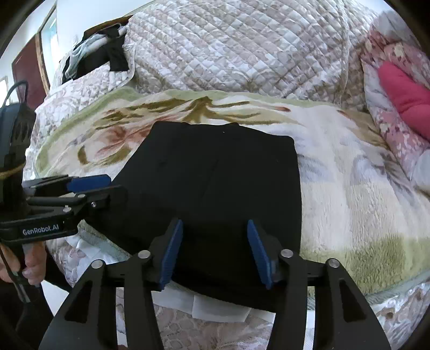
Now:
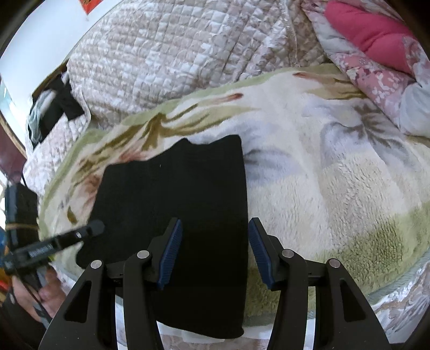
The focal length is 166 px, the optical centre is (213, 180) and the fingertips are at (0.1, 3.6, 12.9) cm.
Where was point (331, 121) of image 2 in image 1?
[363, 154]
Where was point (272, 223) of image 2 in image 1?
[312, 212]
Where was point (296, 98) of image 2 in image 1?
[337, 129]
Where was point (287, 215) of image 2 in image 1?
[325, 209]
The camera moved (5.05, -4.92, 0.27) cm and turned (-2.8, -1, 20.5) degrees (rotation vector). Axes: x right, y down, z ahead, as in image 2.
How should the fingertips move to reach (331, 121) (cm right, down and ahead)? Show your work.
In image 1: (363, 154)
Lens distortion: too large to triangulate
Depth: about 15.6 cm
Right of the camera: about 14.5 cm
Down from the camera: about -7.3 cm
Offset = (right, down, depth) - fingertips = (14.5, -7.3, 15.6) - (0.1, 3.6, 12.9) = (14.4, -10.9, 2.7) cm
Is that point where the fingertips would close? no
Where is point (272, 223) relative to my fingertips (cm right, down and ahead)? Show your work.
In image 1: (312, 212)
Lens distortion: large, but it mostly cancels out here
Without the rotation = (312, 212) rotated by (2.8, 1, -20.5) degrees = (319, 167)
Parallax in y = 167 - 223 = -56 px
Pixels from centre = 167 - 180 = -13 px
Depth = (focal length * move down - pixels from centre * move ahead) / parallax = (166 * (-4.92) - (-13) * 0.27) / (-56) = (-816.72 - (-3.51)) / (-56) = -813.21 / (-56) = 14.5 cm
Right of the camera: about 5.5 cm
Down from the camera: about 4.1 cm
Offset = (right, down, depth) - fingertips = (5.5, 4.1, 14.5) - (0.1, 3.6, 12.9) = (5.4, 0.5, 1.6) cm
Is that point where the fingertips would close? no
